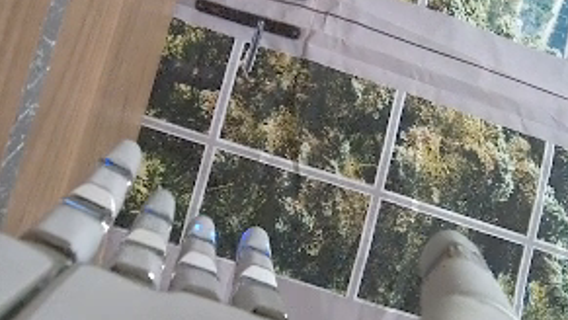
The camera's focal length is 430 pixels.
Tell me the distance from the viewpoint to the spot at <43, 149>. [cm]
25.4 centimetres.
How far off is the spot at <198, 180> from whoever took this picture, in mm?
489 millimetres.
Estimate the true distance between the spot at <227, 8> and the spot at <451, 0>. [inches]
10.8 inches.
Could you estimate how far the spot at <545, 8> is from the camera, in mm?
572 millimetres.
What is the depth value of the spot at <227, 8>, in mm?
517 millimetres.
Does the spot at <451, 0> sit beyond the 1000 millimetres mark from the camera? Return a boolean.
False
